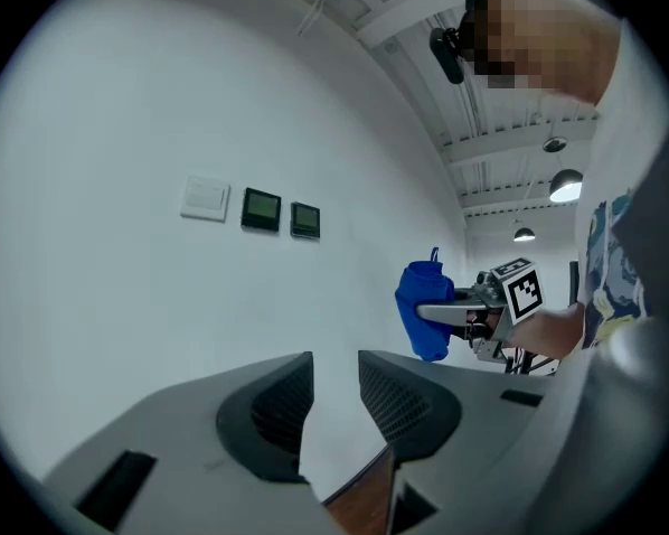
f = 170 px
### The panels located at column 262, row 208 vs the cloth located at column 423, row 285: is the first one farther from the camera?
Yes.

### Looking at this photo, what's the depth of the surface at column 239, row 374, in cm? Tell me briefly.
Roughly 6.9 cm.

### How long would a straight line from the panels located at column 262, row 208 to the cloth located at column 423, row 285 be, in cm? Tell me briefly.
Somewhere around 35.2 cm.

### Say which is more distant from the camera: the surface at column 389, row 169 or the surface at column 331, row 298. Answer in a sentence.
The surface at column 389, row 169 is further away.

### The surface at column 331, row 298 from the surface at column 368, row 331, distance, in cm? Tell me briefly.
Just about 21.5 cm.

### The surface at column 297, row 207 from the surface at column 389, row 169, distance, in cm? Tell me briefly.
Approximately 68.3 cm.

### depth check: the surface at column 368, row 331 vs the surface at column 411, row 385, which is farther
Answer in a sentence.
The surface at column 368, row 331 sits farther back.

